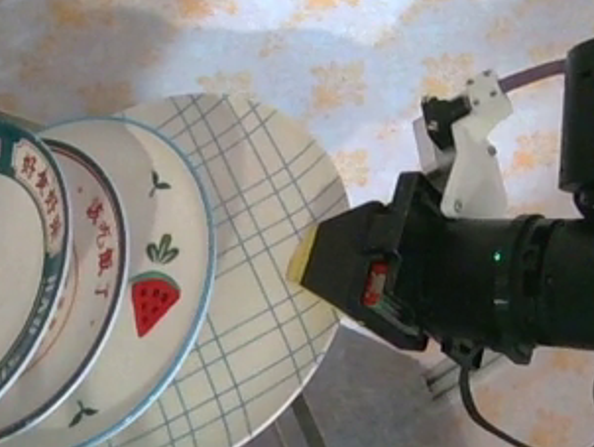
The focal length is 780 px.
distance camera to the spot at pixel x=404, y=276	13.9 in
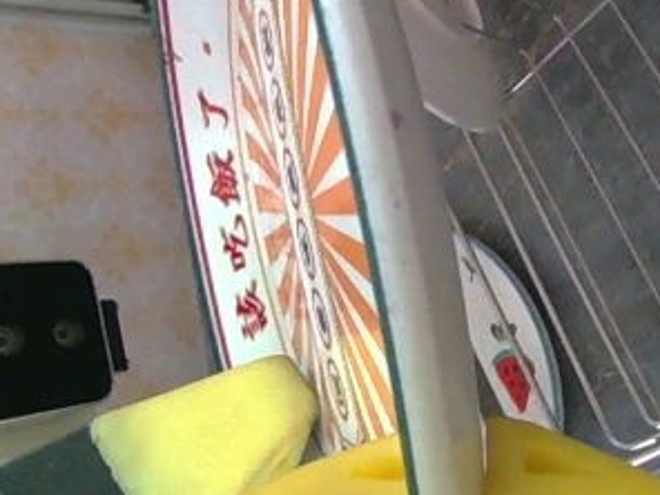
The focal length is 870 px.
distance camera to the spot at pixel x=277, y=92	6.5 in
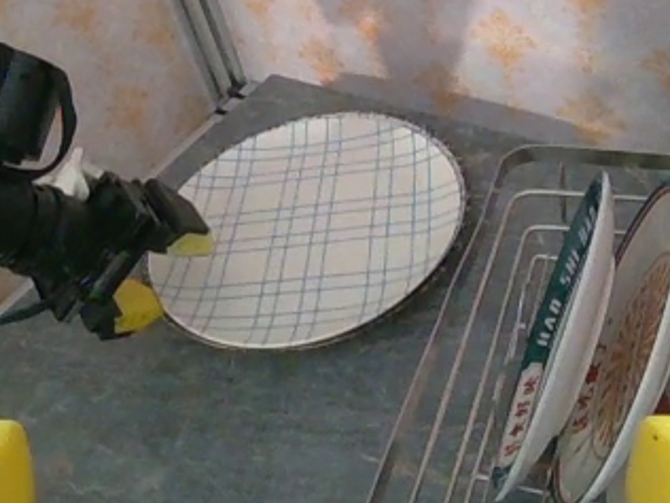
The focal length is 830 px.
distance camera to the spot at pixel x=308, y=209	26.7 in
